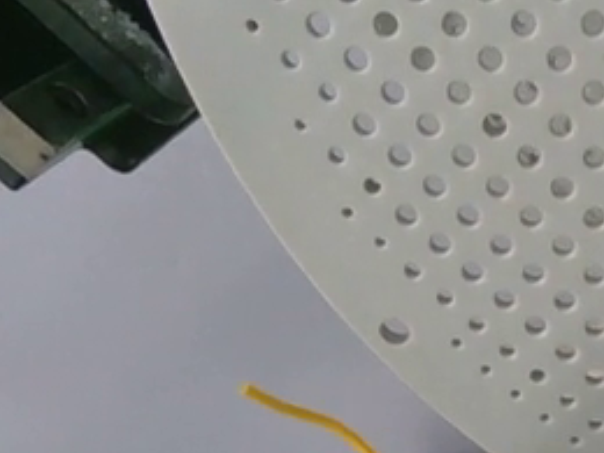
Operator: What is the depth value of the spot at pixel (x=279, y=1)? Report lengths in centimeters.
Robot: About 10 centimeters.
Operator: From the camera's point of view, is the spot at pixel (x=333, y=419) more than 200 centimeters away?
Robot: No
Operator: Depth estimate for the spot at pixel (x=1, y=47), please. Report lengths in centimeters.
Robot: Maybe 15 centimeters.
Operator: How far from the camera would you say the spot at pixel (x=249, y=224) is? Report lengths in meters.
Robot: Around 0.67 meters.
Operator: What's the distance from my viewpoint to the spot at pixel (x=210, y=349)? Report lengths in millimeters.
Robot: 696 millimeters or so.
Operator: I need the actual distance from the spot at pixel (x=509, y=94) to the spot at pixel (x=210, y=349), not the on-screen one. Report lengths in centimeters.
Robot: My estimate is 61 centimeters.
